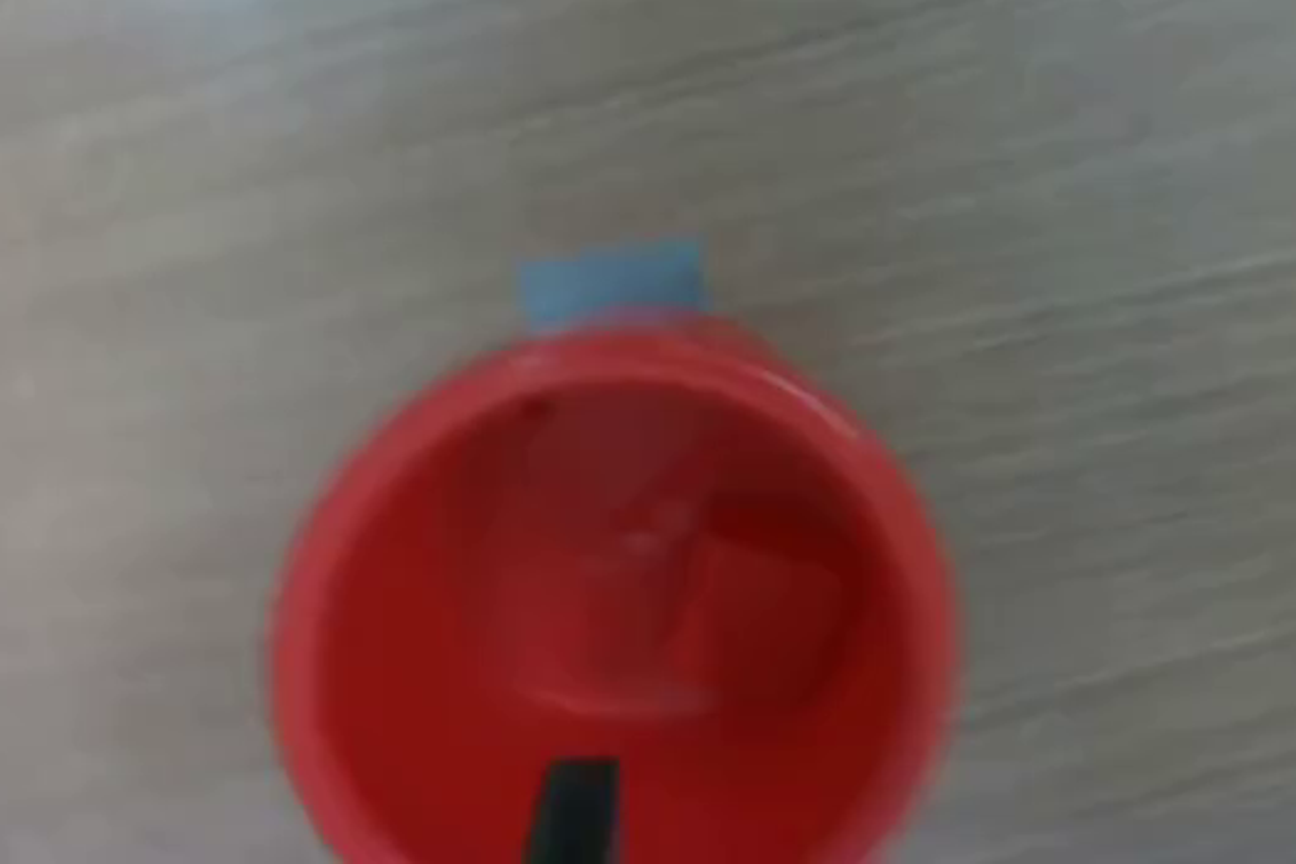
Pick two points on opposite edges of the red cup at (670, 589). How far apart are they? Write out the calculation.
True span ~ 9.2 cm
Opposite edges: (282, 589), (949, 589)
Span in pixels = 949 - 282 = 667 px
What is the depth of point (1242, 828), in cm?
29.9
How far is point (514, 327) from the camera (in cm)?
27.7
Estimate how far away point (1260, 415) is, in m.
0.285
